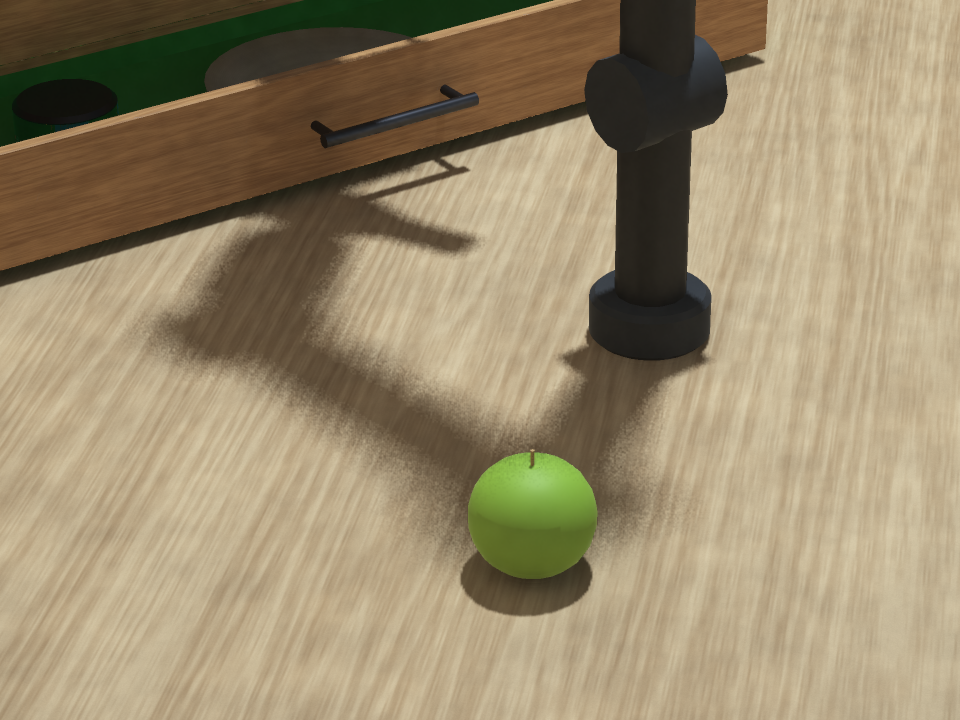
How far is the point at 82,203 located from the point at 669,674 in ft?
2.17

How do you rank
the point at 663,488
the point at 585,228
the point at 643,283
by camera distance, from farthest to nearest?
the point at 585,228, the point at 643,283, the point at 663,488

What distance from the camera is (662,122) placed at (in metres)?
1.69

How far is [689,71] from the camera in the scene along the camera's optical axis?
5.581ft

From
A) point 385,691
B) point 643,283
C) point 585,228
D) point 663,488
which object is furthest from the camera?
point 585,228

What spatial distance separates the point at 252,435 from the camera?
170.0cm

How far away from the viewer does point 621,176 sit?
174.3 cm

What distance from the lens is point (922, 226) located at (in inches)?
77.14

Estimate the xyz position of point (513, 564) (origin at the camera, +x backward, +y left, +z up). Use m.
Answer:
(-1.521, -0.020, -0.122)

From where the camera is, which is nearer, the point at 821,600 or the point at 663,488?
the point at 821,600

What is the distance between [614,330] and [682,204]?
0.10 meters

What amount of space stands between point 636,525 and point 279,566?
226 millimetres

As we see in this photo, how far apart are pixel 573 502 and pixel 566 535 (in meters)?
0.02

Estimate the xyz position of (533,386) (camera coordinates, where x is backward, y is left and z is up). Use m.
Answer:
(-1.753, -0.037, -0.018)

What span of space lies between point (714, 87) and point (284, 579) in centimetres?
45.0

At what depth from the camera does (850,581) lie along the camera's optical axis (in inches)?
60.85

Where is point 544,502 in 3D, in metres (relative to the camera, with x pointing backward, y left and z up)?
(-1.509, -0.038, -0.084)

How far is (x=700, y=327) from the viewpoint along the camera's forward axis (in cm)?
178.4

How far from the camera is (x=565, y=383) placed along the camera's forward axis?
175.6 centimetres

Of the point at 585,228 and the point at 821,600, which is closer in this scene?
the point at 821,600

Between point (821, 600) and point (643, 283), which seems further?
point (643, 283)

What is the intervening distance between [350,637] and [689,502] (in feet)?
0.83

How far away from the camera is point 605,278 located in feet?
5.96
